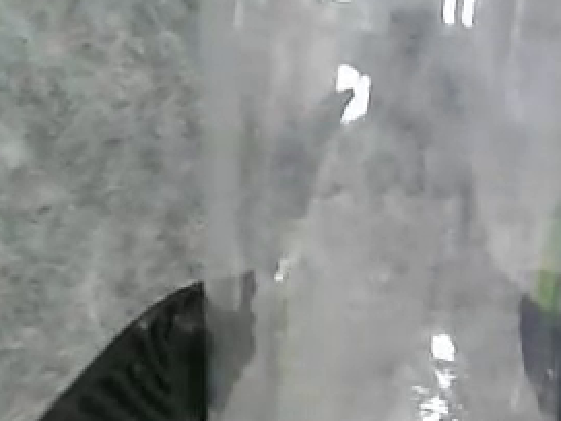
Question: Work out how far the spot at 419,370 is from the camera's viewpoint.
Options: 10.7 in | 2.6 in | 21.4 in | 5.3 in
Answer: 5.3 in

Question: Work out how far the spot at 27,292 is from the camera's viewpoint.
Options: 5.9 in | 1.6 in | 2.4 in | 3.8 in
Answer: 5.9 in

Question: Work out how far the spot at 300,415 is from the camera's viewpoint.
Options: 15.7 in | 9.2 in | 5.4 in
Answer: 5.4 in

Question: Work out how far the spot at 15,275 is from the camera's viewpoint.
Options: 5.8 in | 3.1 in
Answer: 5.8 in

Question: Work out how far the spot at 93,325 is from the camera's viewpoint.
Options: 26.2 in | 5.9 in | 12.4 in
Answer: 5.9 in

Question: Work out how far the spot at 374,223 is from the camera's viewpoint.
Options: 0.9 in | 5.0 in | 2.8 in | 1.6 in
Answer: 5.0 in

